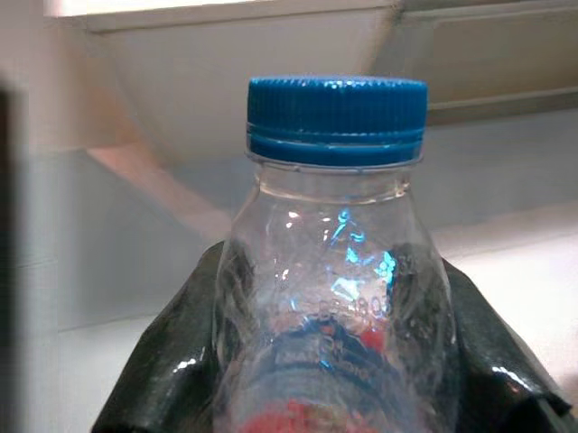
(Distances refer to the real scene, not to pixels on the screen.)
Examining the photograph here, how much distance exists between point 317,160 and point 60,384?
0.624 m

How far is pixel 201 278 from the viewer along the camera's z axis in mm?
73

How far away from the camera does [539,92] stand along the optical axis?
0.823 metres

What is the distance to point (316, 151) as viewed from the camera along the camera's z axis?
0.201 ft

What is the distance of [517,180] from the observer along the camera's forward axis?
2.654 ft

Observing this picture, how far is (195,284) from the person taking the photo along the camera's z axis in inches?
2.81

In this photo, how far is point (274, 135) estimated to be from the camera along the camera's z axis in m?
0.063

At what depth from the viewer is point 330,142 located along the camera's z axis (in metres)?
0.060

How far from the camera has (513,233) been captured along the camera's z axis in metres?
0.778

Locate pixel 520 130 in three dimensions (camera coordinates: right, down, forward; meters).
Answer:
(0.520, -0.194, 0.833)

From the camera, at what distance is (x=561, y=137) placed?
2.749 ft

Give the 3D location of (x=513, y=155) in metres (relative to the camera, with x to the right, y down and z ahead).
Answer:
(0.496, -0.134, 0.820)

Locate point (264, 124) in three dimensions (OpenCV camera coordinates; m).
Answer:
(-0.005, -0.016, 0.064)

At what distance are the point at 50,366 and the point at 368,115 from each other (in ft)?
2.088

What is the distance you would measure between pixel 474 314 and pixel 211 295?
0.048m
